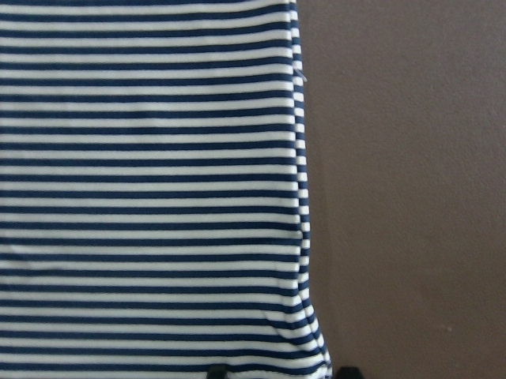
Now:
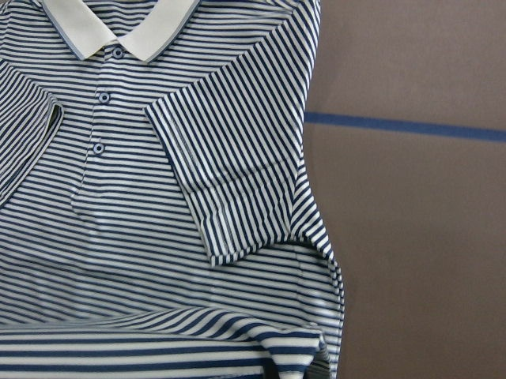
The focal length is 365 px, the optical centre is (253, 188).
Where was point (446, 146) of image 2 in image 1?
out of view
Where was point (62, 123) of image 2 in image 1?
out of view
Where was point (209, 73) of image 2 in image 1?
out of view
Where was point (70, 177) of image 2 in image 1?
out of view
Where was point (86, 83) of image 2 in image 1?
out of view
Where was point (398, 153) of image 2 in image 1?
out of view
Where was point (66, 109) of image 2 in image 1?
out of view
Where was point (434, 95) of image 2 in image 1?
out of view
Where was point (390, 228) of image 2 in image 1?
out of view
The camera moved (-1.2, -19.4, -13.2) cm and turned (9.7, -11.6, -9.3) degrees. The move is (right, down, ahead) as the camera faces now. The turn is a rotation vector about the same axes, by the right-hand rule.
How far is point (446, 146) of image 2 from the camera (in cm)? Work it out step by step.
Same point in image 1: out of view, so can't triangulate
Depth by eye ~ 30.0 cm
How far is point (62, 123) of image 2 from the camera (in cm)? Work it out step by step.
Same point in image 1: out of view, so can't triangulate
Depth by eye ~ 36.3 cm
